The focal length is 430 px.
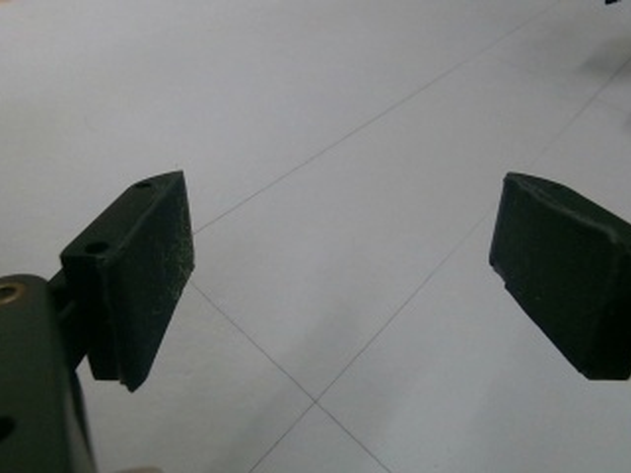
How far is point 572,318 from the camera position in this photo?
8.3 cm

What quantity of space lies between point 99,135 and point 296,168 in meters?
0.113

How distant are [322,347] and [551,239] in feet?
0.325

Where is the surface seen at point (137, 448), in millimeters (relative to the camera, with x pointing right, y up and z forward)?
(-58, -68, 137)

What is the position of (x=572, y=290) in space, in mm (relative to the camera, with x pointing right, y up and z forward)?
(50, -11, 83)

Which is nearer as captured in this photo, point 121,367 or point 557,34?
point 121,367

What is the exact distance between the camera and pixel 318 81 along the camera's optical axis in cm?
29.6

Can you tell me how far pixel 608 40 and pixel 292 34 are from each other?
29.0 cm

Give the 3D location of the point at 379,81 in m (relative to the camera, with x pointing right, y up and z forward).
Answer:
(0.045, 0.110, 0.303)

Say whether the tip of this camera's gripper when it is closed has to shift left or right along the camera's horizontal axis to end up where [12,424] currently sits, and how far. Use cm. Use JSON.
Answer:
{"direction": "left", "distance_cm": 4.0}

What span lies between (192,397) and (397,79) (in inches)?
9.93

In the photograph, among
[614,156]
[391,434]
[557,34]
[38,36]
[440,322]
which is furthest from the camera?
[557,34]

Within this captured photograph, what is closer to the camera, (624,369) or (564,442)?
(624,369)

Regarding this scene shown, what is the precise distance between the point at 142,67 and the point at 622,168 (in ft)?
1.034

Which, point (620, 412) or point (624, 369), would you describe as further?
point (620, 412)

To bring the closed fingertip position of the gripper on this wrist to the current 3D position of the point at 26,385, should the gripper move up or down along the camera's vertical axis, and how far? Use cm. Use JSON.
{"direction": "down", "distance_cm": 2.3}

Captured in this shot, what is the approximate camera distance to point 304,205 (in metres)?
0.215

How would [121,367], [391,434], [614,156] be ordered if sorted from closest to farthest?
1. [121,367]
2. [391,434]
3. [614,156]

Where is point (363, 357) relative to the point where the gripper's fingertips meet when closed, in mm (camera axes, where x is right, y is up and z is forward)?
(14, -51, 57)

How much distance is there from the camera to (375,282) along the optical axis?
0.618 ft

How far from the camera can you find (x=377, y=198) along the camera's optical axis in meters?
0.224

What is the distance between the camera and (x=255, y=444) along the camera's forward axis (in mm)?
141

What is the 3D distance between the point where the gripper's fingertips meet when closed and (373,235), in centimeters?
10.1

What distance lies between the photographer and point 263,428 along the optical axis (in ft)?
0.474

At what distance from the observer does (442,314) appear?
0.181 m

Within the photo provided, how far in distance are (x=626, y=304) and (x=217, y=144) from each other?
0.688 feet

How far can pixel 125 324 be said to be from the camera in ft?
0.251
